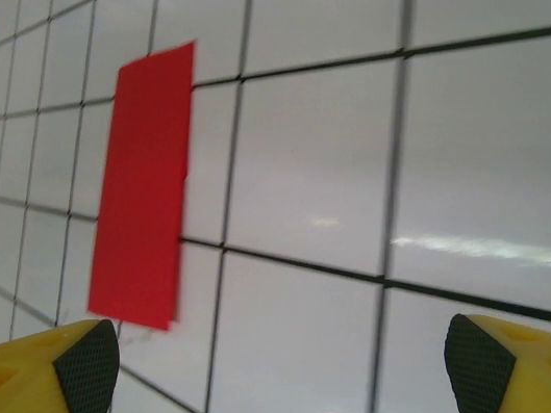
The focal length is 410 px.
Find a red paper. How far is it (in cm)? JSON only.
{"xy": [138, 246], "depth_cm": 29.5}
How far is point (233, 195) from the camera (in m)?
0.239
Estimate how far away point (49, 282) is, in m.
0.380
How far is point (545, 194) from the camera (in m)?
0.142
